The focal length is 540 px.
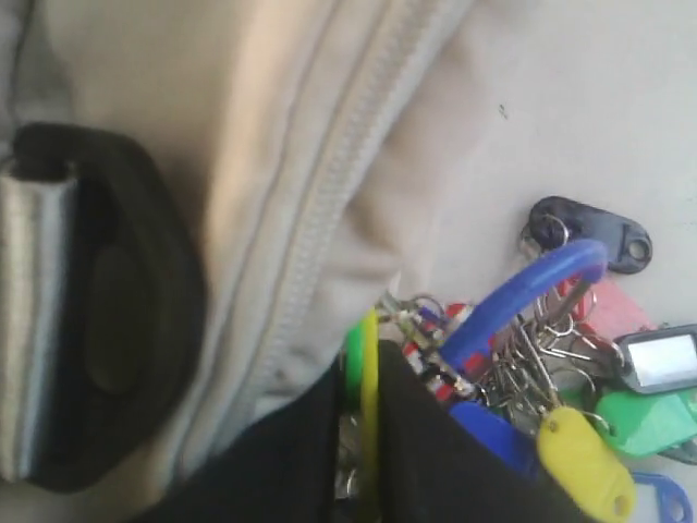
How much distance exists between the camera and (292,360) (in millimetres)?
88

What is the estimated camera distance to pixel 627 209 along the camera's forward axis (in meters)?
0.205

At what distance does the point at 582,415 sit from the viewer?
17.8cm

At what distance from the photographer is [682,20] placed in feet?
0.717

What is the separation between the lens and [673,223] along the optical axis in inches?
8.06

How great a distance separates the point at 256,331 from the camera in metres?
0.079

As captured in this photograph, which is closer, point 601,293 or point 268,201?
point 268,201

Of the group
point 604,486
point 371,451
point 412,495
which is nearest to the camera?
point 412,495

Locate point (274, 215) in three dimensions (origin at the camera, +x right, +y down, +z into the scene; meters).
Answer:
(-0.010, -0.003, 0.076)

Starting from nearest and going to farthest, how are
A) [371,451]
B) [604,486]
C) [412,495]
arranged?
[412,495] → [371,451] → [604,486]

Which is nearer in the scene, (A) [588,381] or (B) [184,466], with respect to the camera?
(B) [184,466]

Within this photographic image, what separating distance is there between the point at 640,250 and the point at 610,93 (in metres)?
0.063

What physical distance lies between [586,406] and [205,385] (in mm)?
152

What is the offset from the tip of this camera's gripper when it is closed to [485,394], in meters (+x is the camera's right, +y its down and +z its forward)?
(0.046, 0.020, 0.066)

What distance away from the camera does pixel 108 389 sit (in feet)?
0.277

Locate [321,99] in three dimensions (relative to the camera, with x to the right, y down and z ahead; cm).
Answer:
(-0.4, -1.9, 7.4)

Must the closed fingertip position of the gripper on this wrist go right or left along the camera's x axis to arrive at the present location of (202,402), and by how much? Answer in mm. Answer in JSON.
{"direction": "left", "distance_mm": 23}

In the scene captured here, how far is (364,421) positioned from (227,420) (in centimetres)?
2.5

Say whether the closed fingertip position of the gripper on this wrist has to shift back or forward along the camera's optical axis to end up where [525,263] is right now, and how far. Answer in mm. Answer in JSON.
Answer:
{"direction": "forward", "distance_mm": 82}

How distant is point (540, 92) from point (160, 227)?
0.180 metres

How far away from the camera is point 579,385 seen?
0.189m

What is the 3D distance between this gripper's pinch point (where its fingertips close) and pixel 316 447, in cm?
4.3

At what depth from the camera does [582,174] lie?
208 mm

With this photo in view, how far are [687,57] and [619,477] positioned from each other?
16.2 cm

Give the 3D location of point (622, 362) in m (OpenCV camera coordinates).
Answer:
(0.096, 0.043, 0.189)

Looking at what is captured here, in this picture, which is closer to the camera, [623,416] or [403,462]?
[403,462]

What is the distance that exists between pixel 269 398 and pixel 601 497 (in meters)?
0.134
